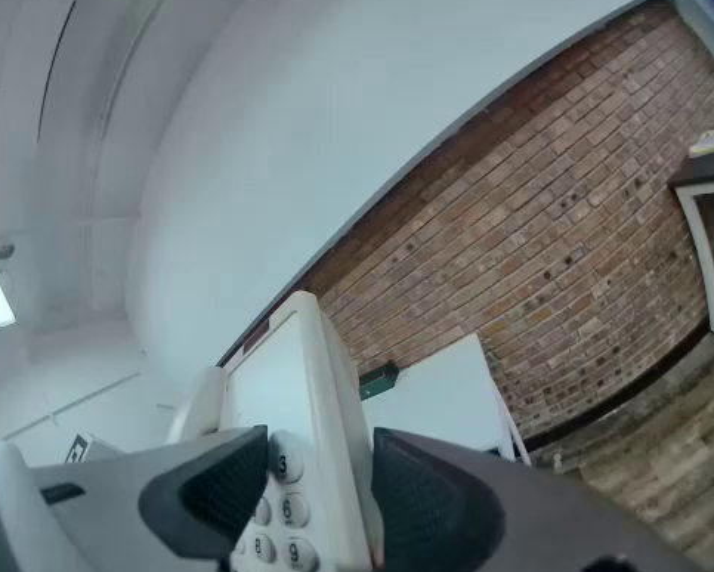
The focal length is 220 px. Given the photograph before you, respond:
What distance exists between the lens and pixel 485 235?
859mm

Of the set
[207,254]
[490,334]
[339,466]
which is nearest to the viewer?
[339,466]

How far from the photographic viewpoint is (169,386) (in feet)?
6.462

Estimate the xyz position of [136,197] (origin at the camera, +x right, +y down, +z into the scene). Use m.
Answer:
(-1.988, -0.936, 1.456)

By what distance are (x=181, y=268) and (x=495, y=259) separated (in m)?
1.943

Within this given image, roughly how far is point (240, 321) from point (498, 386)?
1.429 meters

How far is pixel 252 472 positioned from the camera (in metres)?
0.068

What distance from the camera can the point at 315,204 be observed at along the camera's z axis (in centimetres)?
93.2

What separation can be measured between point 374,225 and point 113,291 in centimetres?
336.0

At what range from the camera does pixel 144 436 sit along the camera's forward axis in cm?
149.5

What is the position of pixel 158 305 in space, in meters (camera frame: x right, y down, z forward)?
(-1.903, 0.126, 1.653)

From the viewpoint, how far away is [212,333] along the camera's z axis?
1.366 metres

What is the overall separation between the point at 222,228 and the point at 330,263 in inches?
26.68

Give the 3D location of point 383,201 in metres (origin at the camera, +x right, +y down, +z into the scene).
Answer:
(0.121, -0.368, 0.980)

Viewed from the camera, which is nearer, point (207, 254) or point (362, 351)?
point (362, 351)

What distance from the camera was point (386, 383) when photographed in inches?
37.63

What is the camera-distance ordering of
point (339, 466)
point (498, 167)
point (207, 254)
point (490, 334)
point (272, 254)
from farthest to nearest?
point (207, 254) > point (272, 254) > point (490, 334) > point (498, 167) > point (339, 466)

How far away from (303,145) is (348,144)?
8.18 inches

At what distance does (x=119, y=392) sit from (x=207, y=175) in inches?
110.83

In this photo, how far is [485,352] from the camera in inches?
35.87

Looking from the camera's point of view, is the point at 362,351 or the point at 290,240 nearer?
the point at 290,240

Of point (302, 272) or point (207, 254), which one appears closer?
point (302, 272)

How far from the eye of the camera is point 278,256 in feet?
3.418
